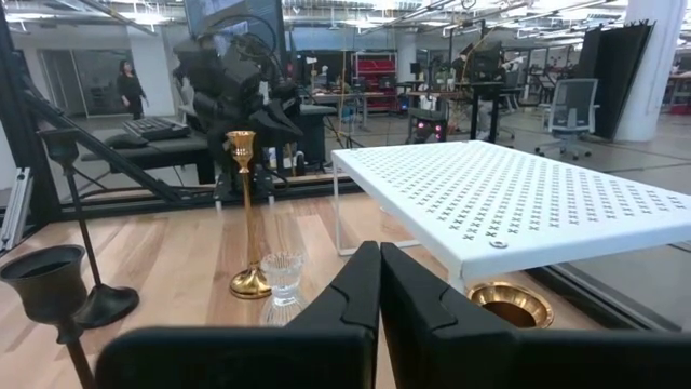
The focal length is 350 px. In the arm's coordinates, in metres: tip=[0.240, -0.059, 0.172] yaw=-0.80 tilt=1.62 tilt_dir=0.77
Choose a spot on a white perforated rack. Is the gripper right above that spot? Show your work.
White perforated rack: at (507, 211)
Spot straight below the gripper: below the picture
Offset right in the picture ≈ 0.103 m
Offset up in the picture ≈ 0.137 m
Picture right, in the arm's axes = (cos(yaw), sin(yaw)) = (cos(-0.80), sin(-0.80)) = (0.697, -0.717)
Picture up, in the arm's axes = (-sin(yaw), cos(yaw)) = (0.717, 0.697)
Move = offset right × picture right + offset up × picture up = 0.103 × (0.697, -0.717) + 0.137 × (0.717, 0.697) = (0.170, 0.022) m
Target = tip + move = (0.240, -0.059) + (0.170, 0.022) = (0.410, -0.037) m
Distance to move = √(0.170² + 0.022²) = 0.171 m
Lined up (within 0.02 m)? 0.171 ≥ 0.02, so no
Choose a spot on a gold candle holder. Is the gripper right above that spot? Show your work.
Gold candle holder: at (248, 284)
Spot straight below the gripper: below the picture
Offset right in the picture ≈ -0.132 m
Offset up in the picture ≈ 0.276 m
Picture right, in the arm's axes = (cos(yaw), sin(yaw)) = (cos(-0.80), sin(-0.80)) = (0.697, -0.717)
Picture up, in the arm's axes = (-sin(yaw), cos(yaw)) = (0.717, 0.697)
Move = offset right × picture right + offset up × picture up = -0.132 × (0.697, -0.717) + 0.276 × (0.717, 0.697) = (0.106, 0.287) m
Target = tip + move = (0.240, -0.059) + (0.106, 0.287) = (0.346, 0.228) m
Distance to move = √(0.106² + 0.287²) = 0.306 m
Lined up (within 0.02 m)? 0.306 ≥ 0.02, so no
